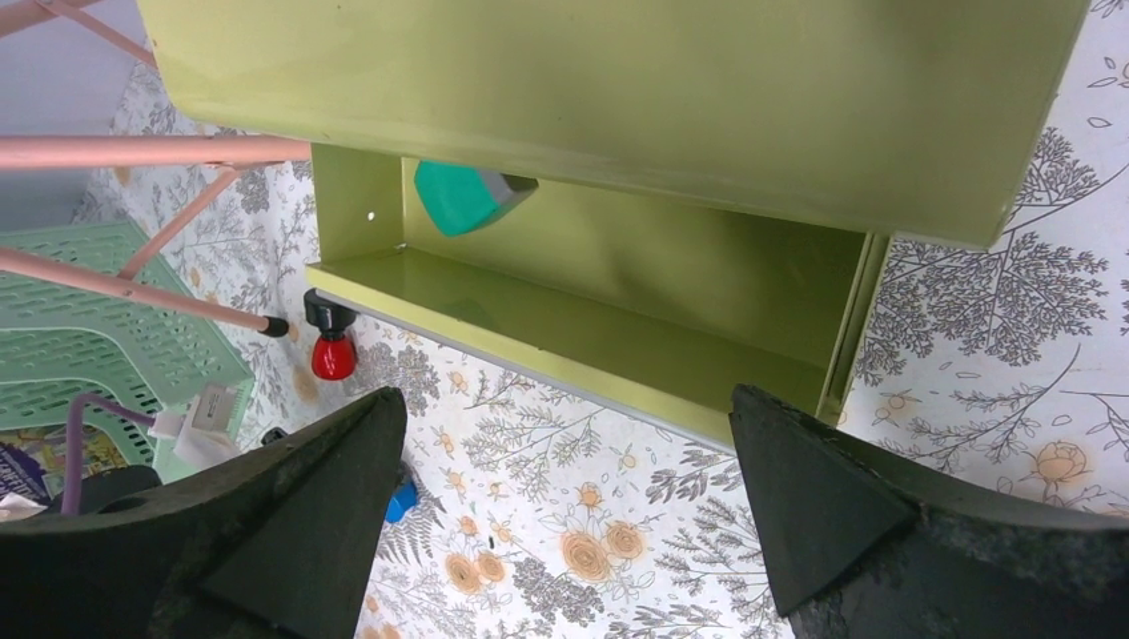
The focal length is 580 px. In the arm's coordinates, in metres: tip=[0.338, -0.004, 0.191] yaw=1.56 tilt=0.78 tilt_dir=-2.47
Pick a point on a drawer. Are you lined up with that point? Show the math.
Drawer: pixel (649, 298)
Spot straight below the gripper: (709, 304)
Error right in the image: about -0.027 m
Error up in the image: about 0.000 m
Image right, in the arm's axes = (cos(yaw), sin(yaw)) = (cos(1.56), sin(1.56)) = (0.011, 1.000)
Image up, in the arm's axes = (-sin(yaw), cos(yaw)) = (-1.000, 0.011)
Move = error right * image right + error up * image up = -0.027 * (0.011, 1.000) + 0.000 * (-1.000, 0.011) = (0.000, -0.027) m
New position = tip + move = (0.338, -0.004) + (0.000, -0.027) = (0.338, -0.031) m
Length of the move = sqrt(0.000^2 + (-0.027)^2) = 0.027 m
Lined up (within 0.02 m)? 0.027 >= 0.02, so no
